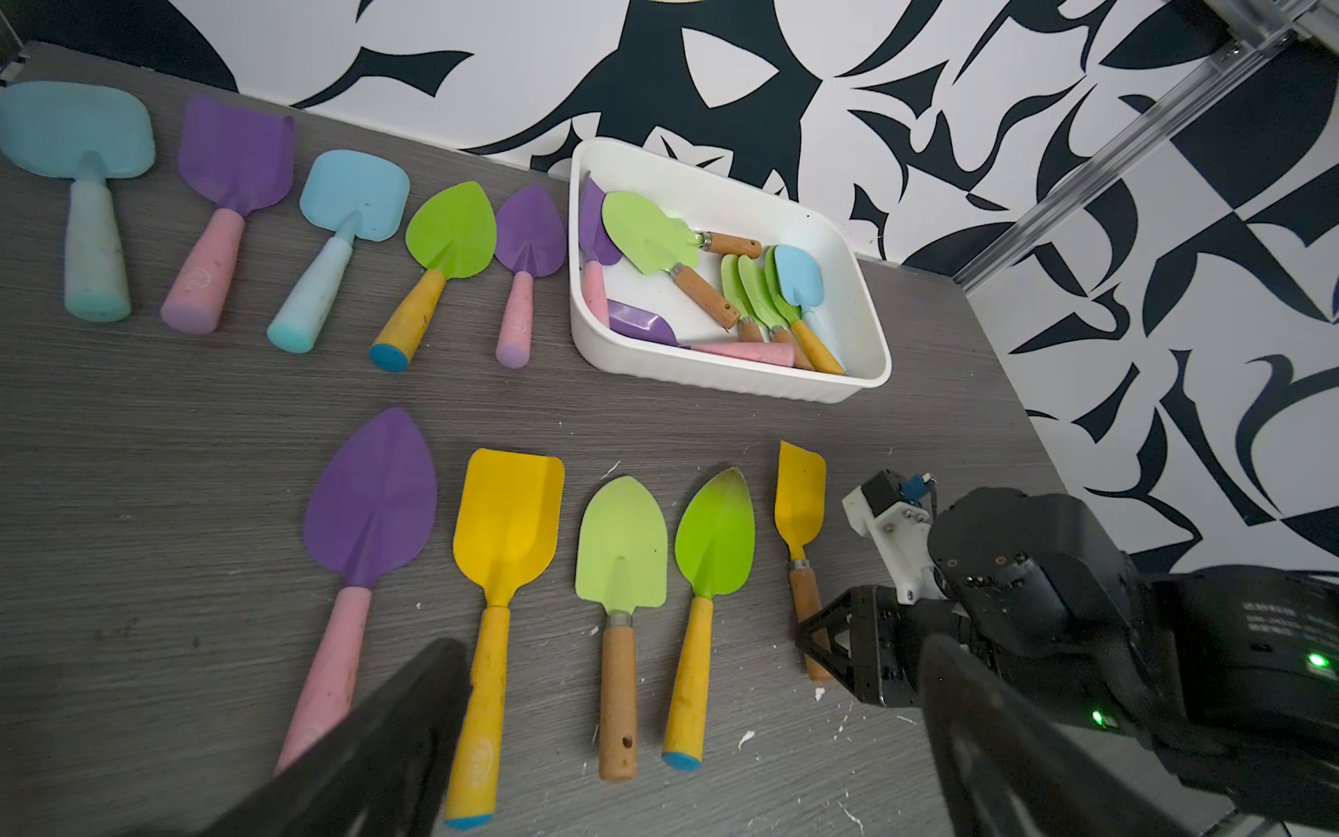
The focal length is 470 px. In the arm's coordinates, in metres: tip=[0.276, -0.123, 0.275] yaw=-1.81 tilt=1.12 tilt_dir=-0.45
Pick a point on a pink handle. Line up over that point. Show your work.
Pink handle: pixel (192, 306)
Where the gripper would land: (515, 722)
Offset right in the image ≈ -0.242 m
Offset up in the image ≈ 0.201 m
Image right, in the arm's axes = (cos(yaw), sin(yaw)) = (cos(-1.81), sin(-1.81)) = (-0.237, -0.972)
Image up, in the arm's axes = (-sin(yaw), cos(yaw)) = (0.972, -0.237)
Move = offset right · image right + offset up · image up = -0.242 · (-0.237, -0.972) + 0.201 · (0.972, -0.237) = (0.253, 0.188) m
New position = tip + move = (0.276, -0.123) + (0.253, 0.188) = (0.529, 0.065) m
Distance to move = √(0.253² + 0.188²) = 0.315 m
Already lined up (within 0.02 m)? 0.315 ≥ 0.02, so no
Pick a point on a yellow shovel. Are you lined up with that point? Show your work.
Yellow shovel: pixel (513, 483)
Where the gripper would land: (515, 722)
Offset right in the image ≈ -0.031 m
Offset up in the image ≈ 0.135 m
Image right, in the arm's axes = (cos(yaw), sin(yaw)) = (cos(-1.81), sin(-1.81)) = (-0.237, -0.972)
Image up, in the arm's axes = (-sin(yaw), cos(yaw)) = (0.972, -0.237)
Move = offset right · image right + offset up · image up = -0.031 · (-0.237, -0.972) + 0.135 · (0.972, -0.237) = (0.139, -0.002) m
New position = tip + move = (0.276, -0.123) + (0.139, -0.002) = (0.415, -0.125) m
Distance to move = √(0.139² + (-0.002)²) = 0.139 m
Lined up (within 0.02 m)? 0.139 ≥ 0.02, so no
